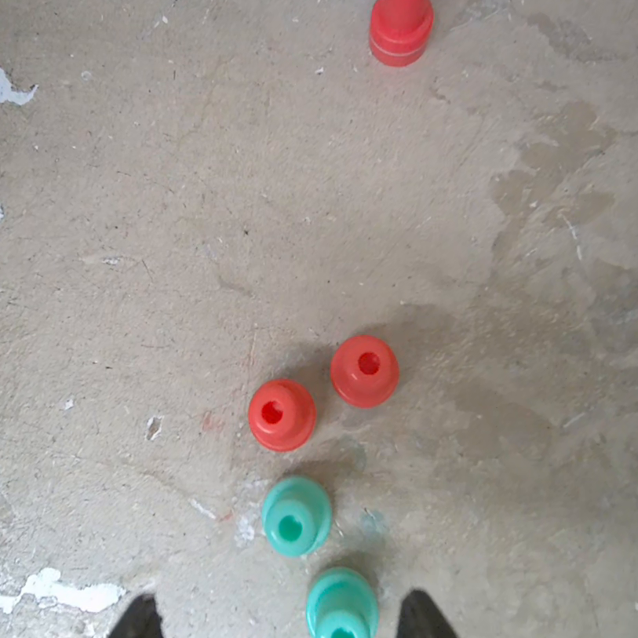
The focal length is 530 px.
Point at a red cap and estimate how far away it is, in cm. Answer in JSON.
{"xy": [366, 368], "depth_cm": 18.6}
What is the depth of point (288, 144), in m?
0.235
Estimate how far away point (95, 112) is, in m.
0.246
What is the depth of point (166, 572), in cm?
20.8
